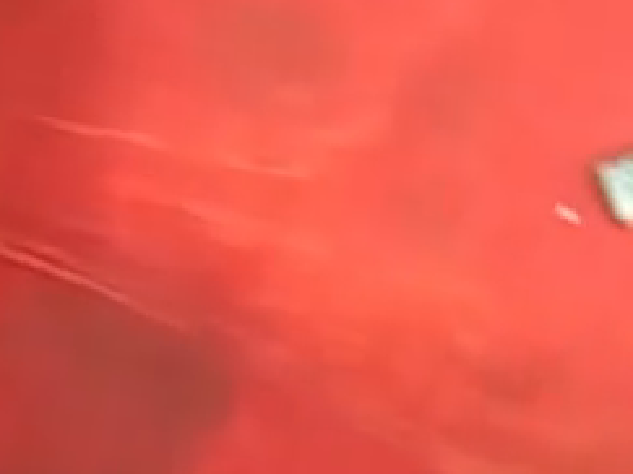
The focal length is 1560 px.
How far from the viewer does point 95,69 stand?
448mm

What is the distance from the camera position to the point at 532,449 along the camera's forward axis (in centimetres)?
40.8

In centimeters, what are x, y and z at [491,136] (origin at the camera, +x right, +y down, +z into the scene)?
(4.9, -2.8, 43.3)

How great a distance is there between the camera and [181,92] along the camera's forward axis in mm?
446

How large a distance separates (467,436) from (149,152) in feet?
0.392

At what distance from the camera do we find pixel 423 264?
0.427 m

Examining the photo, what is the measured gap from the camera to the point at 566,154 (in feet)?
1.398

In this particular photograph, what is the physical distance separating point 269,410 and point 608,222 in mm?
105

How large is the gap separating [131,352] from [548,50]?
0.142m

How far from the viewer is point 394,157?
436 millimetres

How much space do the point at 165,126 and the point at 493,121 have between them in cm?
9.2

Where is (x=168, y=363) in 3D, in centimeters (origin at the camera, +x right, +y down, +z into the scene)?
(-4.0, 3.4, 42.7)

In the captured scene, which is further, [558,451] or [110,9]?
[110,9]

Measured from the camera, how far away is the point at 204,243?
435 millimetres

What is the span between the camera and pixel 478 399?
1.358ft

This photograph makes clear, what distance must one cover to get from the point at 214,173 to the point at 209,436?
0.074 metres

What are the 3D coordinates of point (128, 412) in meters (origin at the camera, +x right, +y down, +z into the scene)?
(-0.050, 0.048, 0.426)

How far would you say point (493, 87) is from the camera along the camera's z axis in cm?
43.5
